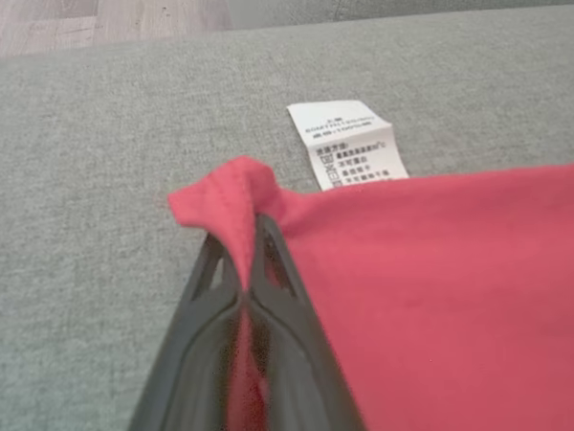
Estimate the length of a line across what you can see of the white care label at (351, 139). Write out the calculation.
Actual size: about 3.0 cm
Opposite edges: (305, 147), (394, 133)
Size in the image = sqrt((394 - 305)^2 + (147 - 133)^2) = 90 px
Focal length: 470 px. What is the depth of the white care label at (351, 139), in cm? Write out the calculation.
Depth = focal length * actual size / size in the image = 470 * 3.0 / 90 = 15.7 cm
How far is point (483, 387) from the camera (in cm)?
9.7
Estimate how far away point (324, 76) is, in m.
0.186
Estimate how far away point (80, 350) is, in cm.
10.7
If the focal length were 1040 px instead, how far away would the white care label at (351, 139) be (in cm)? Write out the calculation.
Depth = focal length * actual size / size in the image = 1040 * 3.0 / 90 = 34.7 cm
